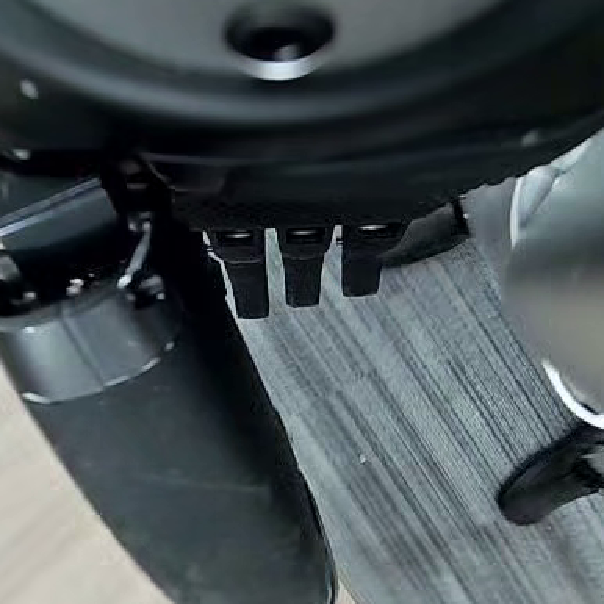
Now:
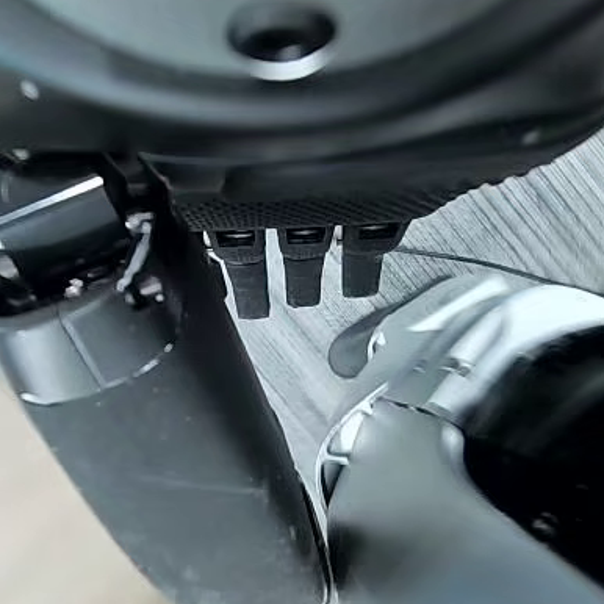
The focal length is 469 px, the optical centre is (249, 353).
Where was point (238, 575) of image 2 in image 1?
moved
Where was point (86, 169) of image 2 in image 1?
on the gripper
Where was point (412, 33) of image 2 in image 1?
on the gripper
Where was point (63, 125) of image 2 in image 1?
on the gripper
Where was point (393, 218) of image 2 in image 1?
on the gripper
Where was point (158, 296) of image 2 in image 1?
on the gripper
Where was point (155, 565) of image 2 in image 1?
on the gripper
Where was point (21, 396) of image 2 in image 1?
on the gripper
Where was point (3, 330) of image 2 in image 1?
on the gripper
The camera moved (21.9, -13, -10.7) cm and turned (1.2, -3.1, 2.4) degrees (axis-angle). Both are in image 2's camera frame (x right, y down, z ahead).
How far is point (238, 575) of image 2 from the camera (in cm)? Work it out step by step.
In image 1: it moved, so can't triangulate
Depth by eye ≈ 8.6 cm
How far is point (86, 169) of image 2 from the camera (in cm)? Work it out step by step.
In image 1: it moves with the camera, so can't triangulate
Depth by eye ≈ 5.3 cm
